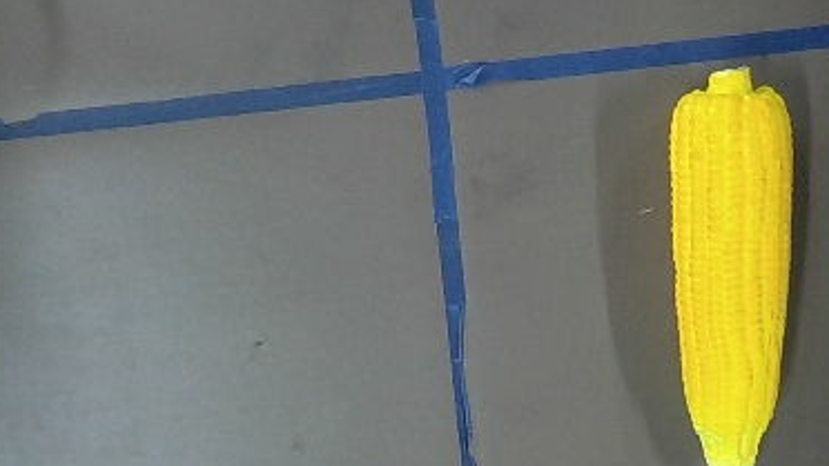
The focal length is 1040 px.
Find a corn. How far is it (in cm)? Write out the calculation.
Position in the image: (727, 123)
Edge pixels: (676, 282), (787, 282)
Size in pixels = 787 - 676 = 111 px
True size ≈ 4.7 cm
Distance = focal length · true size / size in pixels = 1040 · 4.7 / 111 = 44.0 cm
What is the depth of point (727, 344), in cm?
44.2
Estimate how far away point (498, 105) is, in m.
0.459
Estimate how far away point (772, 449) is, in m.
0.499
